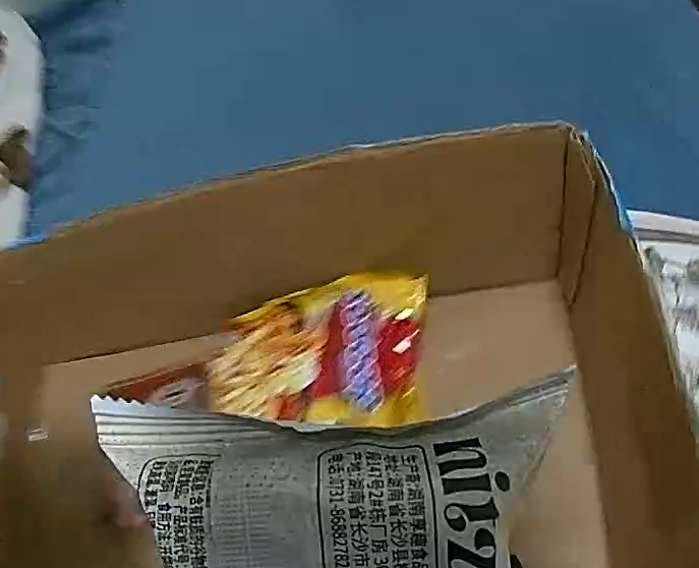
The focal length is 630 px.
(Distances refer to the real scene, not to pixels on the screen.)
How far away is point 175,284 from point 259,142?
0.623m

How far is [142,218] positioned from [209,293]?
0.181ft

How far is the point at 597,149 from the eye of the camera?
66.8cm

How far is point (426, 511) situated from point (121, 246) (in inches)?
8.71

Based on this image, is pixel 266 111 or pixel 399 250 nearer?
pixel 399 250

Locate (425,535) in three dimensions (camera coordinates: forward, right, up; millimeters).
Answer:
(96, 13, -41)

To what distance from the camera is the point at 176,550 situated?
3.90 inches

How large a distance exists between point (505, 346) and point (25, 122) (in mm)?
1161

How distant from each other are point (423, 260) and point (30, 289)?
0.196 meters

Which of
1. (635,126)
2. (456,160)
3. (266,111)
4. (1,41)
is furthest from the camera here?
(1,41)

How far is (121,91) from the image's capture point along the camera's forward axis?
109.9 centimetres

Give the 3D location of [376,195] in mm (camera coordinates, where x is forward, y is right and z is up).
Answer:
(261, 11, 37)

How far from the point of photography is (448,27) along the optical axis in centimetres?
87.6

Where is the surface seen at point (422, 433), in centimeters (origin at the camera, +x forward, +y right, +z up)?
(10.4, 1.2, -2.5)

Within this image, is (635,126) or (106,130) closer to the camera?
(635,126)

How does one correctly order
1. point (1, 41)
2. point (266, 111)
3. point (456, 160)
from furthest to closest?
point (1, 41) → point (266, 111) → point (456, 160)

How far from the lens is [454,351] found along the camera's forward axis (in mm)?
292

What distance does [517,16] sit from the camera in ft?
2.771

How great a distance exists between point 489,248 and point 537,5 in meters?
0.728

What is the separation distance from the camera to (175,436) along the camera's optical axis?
112 millimetres

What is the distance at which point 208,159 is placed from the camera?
0.908m

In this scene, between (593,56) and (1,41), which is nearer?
(593,56)

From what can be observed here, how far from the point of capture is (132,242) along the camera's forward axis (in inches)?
10.78
